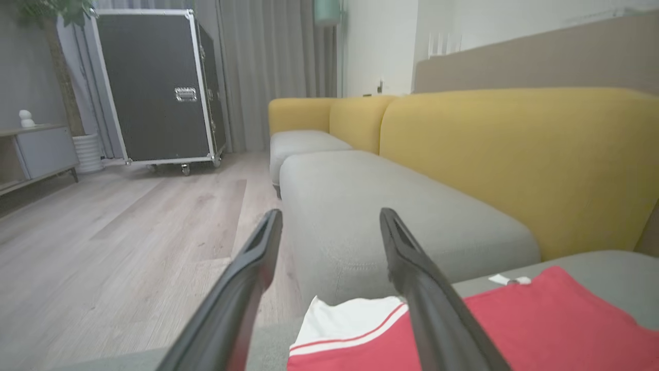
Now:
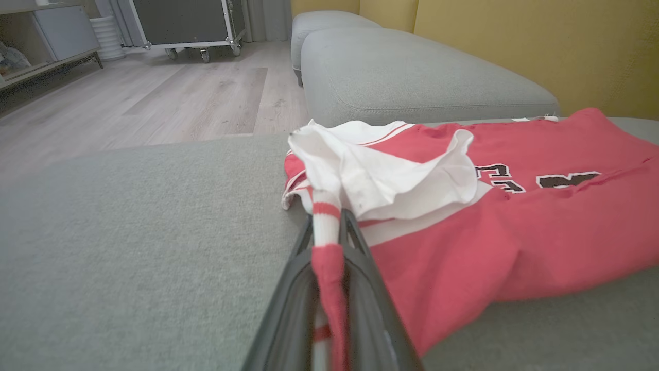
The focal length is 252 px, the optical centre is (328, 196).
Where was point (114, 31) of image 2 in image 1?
[96, 147]
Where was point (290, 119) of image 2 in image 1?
hidden
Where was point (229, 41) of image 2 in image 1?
[211, 157]
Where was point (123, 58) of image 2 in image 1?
[101, 171]
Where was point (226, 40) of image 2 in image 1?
[208, 156]
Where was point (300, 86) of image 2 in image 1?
[279, 199]
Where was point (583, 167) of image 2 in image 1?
out of view
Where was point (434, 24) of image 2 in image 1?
[397, 148]
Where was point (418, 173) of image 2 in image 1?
out of view
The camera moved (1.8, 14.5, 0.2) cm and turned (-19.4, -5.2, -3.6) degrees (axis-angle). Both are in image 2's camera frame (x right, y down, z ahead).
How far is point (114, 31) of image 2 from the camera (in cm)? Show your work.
Match in image 1: (96, 147)
Lens distortion: too large to triangulate
Estimated depth ≈ 221.8 cm
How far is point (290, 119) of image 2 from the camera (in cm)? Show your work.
Match in image 1: hidden, so can't triangulate
Estimated depth ≈ 123.9 cm
